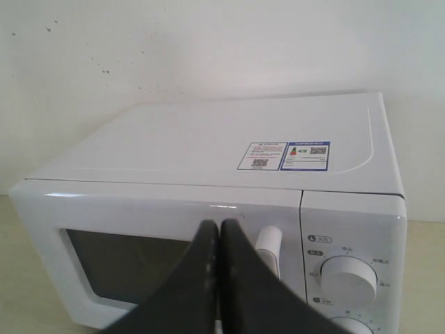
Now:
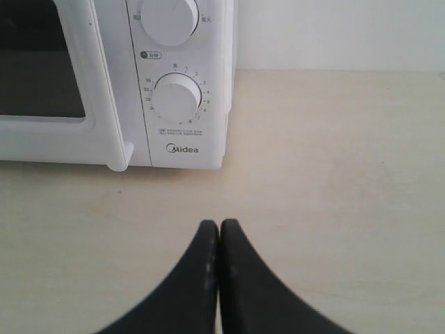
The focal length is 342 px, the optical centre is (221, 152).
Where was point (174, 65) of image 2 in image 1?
[347, 312]
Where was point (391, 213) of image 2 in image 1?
out of view
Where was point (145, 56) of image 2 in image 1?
[318, 301]
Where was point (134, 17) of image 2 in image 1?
[310, 273]
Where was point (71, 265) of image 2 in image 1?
out of view
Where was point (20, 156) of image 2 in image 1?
out of view
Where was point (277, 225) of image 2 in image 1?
out of view
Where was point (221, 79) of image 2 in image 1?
[396, 324]
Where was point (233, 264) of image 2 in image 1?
on the gripper
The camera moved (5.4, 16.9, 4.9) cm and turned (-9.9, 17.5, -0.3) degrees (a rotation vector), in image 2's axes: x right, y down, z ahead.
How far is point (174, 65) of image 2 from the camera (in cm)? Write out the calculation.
Same point in image 1: (347, 312)
Lens distortion: small
Without the rotation = (347, 312) rotated by (9.9, -17.5, 0.3) degrees = (233, 238)
Disparity in y = 238 − 65 = 173 px
Pixels from centre = 238 − 152 = 86 px
Depth = (focal length × move down − pixels from centre × move ahead) ÷ disparity = (342 × 16.9 − 86 × 4.9) ÷ 173 = (5779.8 − 421.4) ÷ 173 = 5358.4 ÷ 173 = 31.0 cm
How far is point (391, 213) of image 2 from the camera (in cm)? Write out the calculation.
Same point in image 1: out of view, so can't triangulate
Depth ≈ 35.6 cm
